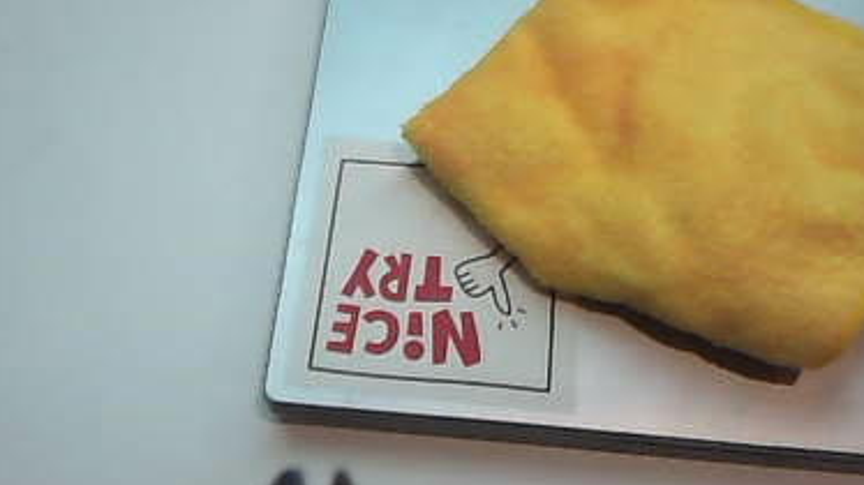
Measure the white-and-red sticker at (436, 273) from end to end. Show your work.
Actual span ≈ 7.1 cm
Opposite edges: (320, 262), (532, 283)
Span in the image = √((532 − 320)² + (283 − 262)²) = 213 px
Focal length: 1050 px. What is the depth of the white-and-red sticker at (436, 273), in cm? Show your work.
Depth = focal length × actual span ÷ span in the image = 1050 × 7.1 ÷ 213 = 35.0 cm
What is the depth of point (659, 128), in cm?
34.0
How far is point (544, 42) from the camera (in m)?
0.367
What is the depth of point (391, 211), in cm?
35.9
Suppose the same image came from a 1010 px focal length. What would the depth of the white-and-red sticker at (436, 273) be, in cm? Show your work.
Depth = focal length × actual span ÷ span in the image = 1010 × 7.1 ÷ 213 = 33.7 cm
